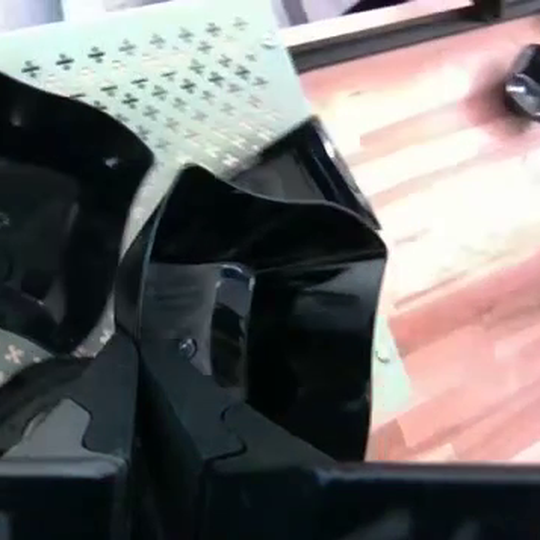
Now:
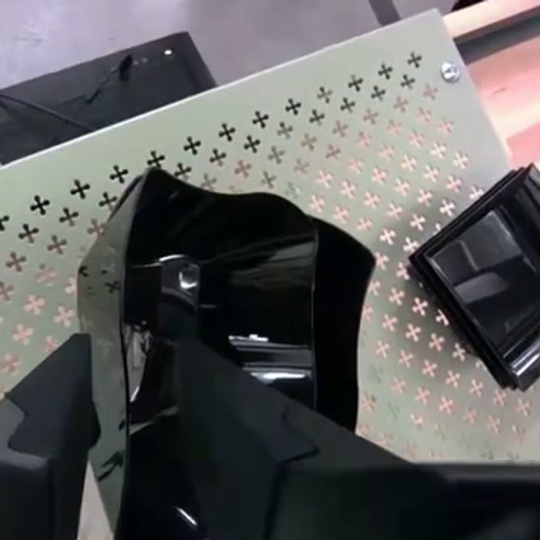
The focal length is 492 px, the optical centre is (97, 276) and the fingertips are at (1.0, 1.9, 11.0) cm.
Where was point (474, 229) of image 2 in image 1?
[269, 165]
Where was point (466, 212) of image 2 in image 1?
[262, 149]
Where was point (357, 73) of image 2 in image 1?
[187, 27]
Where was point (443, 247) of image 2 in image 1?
[241, 175]
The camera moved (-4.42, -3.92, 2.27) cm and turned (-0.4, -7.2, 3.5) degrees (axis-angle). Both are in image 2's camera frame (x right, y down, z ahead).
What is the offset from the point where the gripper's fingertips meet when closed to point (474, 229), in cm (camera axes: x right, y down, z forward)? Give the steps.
In image 1: (269, 165)
Lens distortion: small
With the camera's turn undone = (269, 165) rotated by (0.4, 7.2, -3.5) degrees = (334, 142)
Parallax in x = 334 - 474 = -140 px
Pixels from centre = 334 - 97 = 237 px
Depth = (focal length × move right - pixels from centre × move ahead) / parallax = (492 × (-4.42) - 237 × 2.27) / (-140) = (-2174.64 - 537.99) / (-140) = -2712.63 / (-140) = 19.4 cm
Right of the camera ≈ 15.1 cm
Down from the camera ≈ -1.9 cm
From the fingertips = (right, down, depth) - fingertips = (15.1, -1.9, 19.4) - (1.0, 1.9, 11.0) = (14.1, -3.8, 8.4) cm
Would the fingertips close on that exact spot? no
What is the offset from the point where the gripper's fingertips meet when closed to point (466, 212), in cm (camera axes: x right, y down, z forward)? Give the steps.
In image 1: (262, 149)
Lens distortion: small
With the camera's turn undone = (262, 149) rotated by (0.4, 7.2, -3.5) degrees = (326, 126)
Parallax in x = 326 - 466 = -140 px
Pixels from centre = 326 - 97 = 229 px
Depth = (focal length × move right - pixels from centre × move ahead) / parallax = (492 × (-4.42) - 229 × 2.27) / (-140) = (-2174.64 - 519.83) / (-140) = -2694.47 / (-140) = 19.2 cm
Right of the camera ≈ 14.6 cm
Down from the camera ≈ -2.5 cm
From the fingertips = (right, down, depth) - fingertips = (14.6, -2.5, 19.2) - (1.0, 1.9, 11.0) = (13.6, -4.4, 8.2) cm
Would the fingertips close on that exact spot? no
